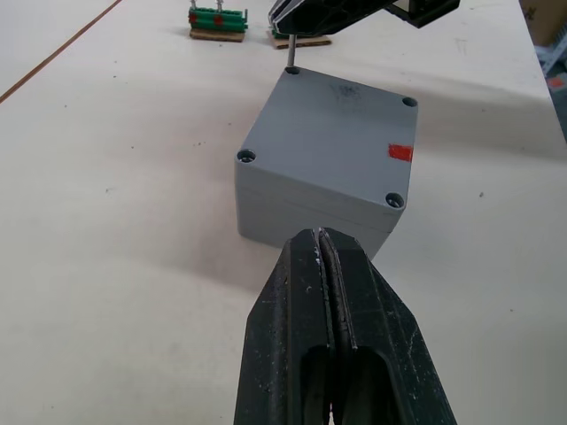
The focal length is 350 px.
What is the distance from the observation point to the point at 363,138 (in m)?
0.152

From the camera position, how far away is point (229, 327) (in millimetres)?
157

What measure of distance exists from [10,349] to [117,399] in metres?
0.053

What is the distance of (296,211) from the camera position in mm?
150

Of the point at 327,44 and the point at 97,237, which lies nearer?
the point at 97,237

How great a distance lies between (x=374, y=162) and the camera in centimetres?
14.4

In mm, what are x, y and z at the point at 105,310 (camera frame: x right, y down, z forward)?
(-81, 45, 157)

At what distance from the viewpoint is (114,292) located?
0.162m

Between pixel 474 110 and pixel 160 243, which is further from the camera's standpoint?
pixel 474 110

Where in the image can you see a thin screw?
(291, 55)

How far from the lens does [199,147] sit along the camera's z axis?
0.712 ft

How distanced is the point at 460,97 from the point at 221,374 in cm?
26.7

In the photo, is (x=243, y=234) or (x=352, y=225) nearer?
(x=352, y=225)

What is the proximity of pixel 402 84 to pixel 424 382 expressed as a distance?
267 mm

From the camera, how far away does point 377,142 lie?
15.2 cm

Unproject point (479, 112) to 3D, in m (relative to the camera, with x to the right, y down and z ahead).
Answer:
(0.152, -0.077, 0.269)

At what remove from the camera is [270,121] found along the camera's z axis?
0.151 metres

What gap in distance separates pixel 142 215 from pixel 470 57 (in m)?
0.316
